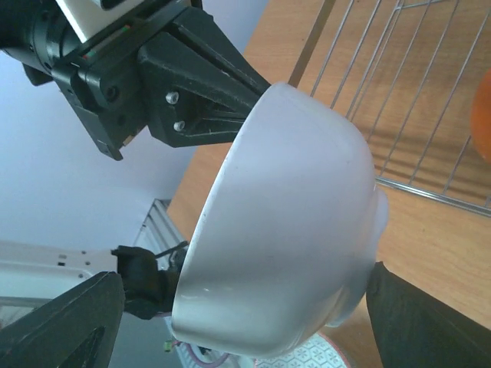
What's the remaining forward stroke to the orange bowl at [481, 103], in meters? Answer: Looks like 0.152 m.
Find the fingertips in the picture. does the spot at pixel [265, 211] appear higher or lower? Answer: In the picture, the spot at pixel [265, 211] appears higher than the fingertips.
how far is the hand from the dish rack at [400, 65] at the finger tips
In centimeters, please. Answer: 34.9 cm.
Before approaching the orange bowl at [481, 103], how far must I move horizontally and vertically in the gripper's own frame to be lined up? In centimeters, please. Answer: Move 17.2 cm to the right and 2.8 cm up.
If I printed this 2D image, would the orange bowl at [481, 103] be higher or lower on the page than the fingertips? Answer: The orange bowl at [481, 103] is higher in the 2D image.
